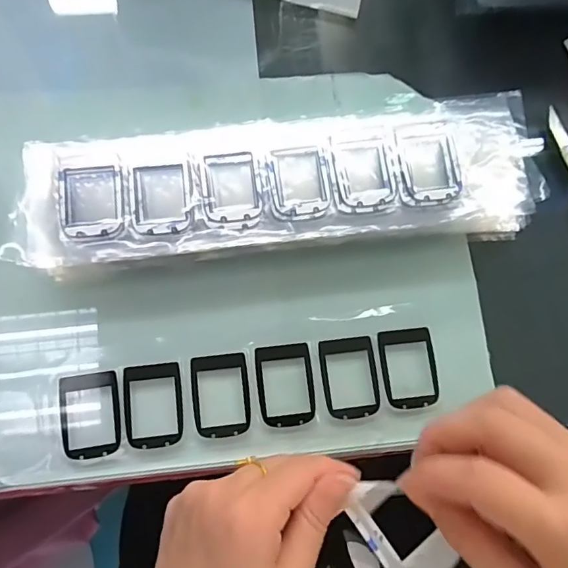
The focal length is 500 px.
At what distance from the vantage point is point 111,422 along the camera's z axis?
0.308 meters

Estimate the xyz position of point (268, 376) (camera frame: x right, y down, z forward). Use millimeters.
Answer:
(-10, 60, 321)

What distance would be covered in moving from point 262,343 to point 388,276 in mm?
100

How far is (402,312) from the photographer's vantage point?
337mm

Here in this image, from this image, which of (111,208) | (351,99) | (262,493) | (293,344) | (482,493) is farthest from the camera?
(351,99)

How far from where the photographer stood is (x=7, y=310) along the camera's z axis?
1.052 feet

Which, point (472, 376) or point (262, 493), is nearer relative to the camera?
point (262, 493)

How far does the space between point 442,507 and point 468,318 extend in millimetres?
155

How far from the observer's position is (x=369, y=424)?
31.8 centimetres

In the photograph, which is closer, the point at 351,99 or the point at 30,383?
the point at 30,383

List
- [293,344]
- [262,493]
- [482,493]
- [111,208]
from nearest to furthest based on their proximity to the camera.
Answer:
[482,493]
[262,493]
[111,208]
[293,344]

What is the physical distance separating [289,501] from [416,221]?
17.9 centimetres

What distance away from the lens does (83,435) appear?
30.5cm

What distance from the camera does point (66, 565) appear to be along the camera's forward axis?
25.13 inches

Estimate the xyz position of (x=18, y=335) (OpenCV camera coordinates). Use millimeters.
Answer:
(-171, 34, 318)

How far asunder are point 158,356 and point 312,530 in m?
0.146

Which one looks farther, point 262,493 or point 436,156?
point 436,156

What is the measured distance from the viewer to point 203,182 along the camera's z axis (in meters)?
0.303

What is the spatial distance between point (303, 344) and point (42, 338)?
6.69 inches

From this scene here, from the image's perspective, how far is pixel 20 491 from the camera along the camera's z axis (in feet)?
0.994

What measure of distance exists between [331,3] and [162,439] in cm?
34.1

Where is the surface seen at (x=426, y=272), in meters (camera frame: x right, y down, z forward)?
(0.100, -0.007, 0.348)

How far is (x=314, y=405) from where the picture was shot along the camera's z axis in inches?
12.54
